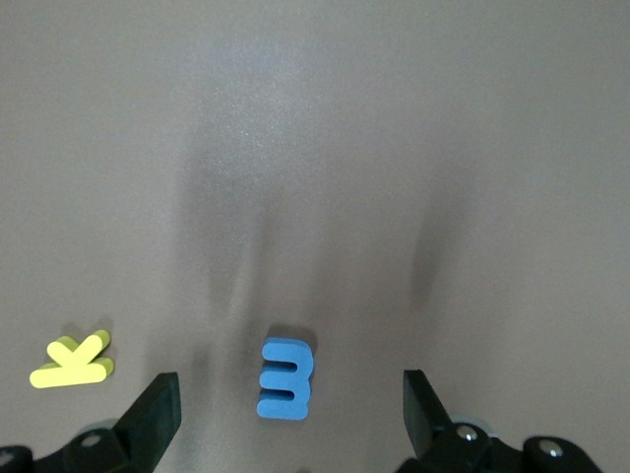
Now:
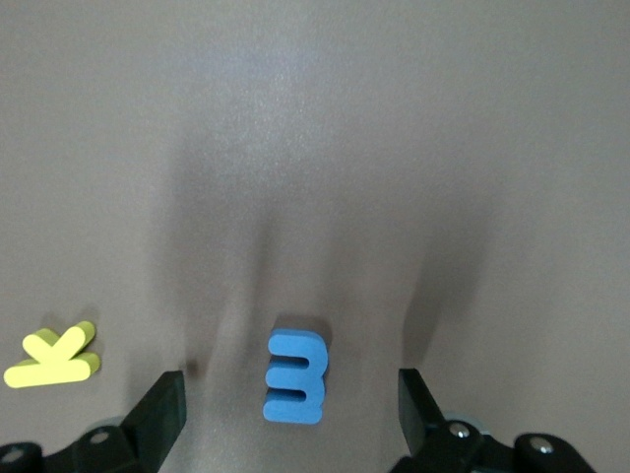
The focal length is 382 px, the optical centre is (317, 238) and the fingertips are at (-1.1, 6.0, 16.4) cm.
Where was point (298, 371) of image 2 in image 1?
[288, 374]
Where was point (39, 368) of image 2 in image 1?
[61, 370]
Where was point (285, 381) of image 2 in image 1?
[277, 383]
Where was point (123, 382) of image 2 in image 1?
[134, 383]
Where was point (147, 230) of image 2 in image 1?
[157, 236]
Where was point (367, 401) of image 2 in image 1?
[348, 400]
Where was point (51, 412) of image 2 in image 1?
[69, 409]
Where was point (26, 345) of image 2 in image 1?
[49, 350]
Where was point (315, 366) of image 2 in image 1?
[302, 369]
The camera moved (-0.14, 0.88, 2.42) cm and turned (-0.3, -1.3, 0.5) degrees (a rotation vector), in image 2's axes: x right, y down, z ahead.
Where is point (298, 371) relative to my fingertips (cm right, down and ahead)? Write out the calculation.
Same point in image 1: (288, 374)
Lens distortion: small
With the camera's turn undone = (288, 374) rotated by (0.3, 1.3, -0.5) degrees = (298, 372)
Shift in y = 372 − 371 = 1 px, too small to triangulate
Depth ≈ 15.0 cm
Right of the camera = (x − centre x) × depth / focal length = (298 − 317) × 15.0 / 382 = -0.7 cm
Down from the camera = (y − centre y) × depth / focal length = (371 − 238) × 15.0 / 382 = 5.2 cm
Offset = (right, down, depth) − fingertips = (-0.7, 5.2, 15.0) − (-1.1, 6.0, 16.4) = (0.4, -0.8, -1.4) cm
Would closing now pinch that exact spot? yes
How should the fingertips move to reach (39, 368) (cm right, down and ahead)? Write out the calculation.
Same point in image 1: (61, 370)
Lens distortion: small
With the camera's turn undone = (61, 370) rotated by (0.3, 1.3, -0.5) degrees = (75, 368)
Shift in x = 75 − 39 = 36 px
Pixels from centre = 75 − 317 = -242 px
Depth = (focal length × move right − pixels from centre × move ahead) / shift = (382 × (-0.14) − (-242) × 2.42) / 36 = (-53.48 − (-585.64)) / 36 = 532.16 / 36 = 14.8 cm
Right of the camera = (x − centre x) × depth / focal length = (39 − 317) × 14.8 / 382 = -10.8 cm
Down from the camera = (y − centre y) × depth / focal length = (368 − 238) × 14.8 / 382 = 5.0 cm
Offset = (right, down, depth) − fingertips = (-10.8, 5.0, 14.8) − (-1.1, 6.0, 16.4) = (-9.7, -1.0, -1.6) cm
Would closing now pinch that exact spot? no
